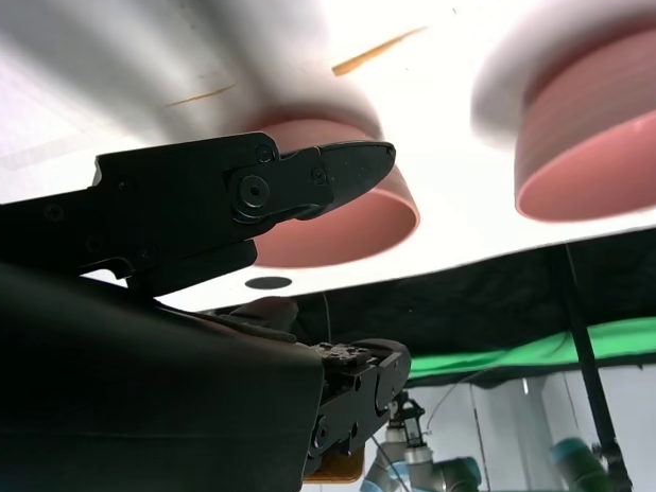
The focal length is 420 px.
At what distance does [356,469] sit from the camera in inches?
42.39

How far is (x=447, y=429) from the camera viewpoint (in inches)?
96.40

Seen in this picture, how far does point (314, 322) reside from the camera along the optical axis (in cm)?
97.8

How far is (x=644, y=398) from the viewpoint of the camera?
1.580 m

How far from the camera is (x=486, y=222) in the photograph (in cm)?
40.2

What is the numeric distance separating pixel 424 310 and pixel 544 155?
76.9 centimetres

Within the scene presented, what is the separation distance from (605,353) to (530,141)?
77.7cm

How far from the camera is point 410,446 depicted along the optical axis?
57.19 inches

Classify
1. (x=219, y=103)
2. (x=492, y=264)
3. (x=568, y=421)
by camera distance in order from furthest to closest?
(x=568, y=421), (x=492, y=264), (x=219, y=103)

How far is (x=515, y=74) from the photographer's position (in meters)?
0.210

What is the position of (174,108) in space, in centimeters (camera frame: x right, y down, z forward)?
(-7.8, -7.0, 21.2)

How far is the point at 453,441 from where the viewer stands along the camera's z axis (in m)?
2.425

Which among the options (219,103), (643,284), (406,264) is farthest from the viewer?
(643,284)

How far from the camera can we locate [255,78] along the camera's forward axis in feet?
0.651

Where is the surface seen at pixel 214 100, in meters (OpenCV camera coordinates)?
(-0.056, -0.073, 0.209)

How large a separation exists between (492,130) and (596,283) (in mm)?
683

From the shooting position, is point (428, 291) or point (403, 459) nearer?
point (428, 291)

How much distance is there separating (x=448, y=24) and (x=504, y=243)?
338 millimetres

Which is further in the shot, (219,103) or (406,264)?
(406,264)

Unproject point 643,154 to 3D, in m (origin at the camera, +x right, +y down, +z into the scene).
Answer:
(0.194, -0.057, 0.252)

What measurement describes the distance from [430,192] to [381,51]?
0.159 m

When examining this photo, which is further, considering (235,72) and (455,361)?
(455,361)

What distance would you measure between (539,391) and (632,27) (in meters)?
2.089
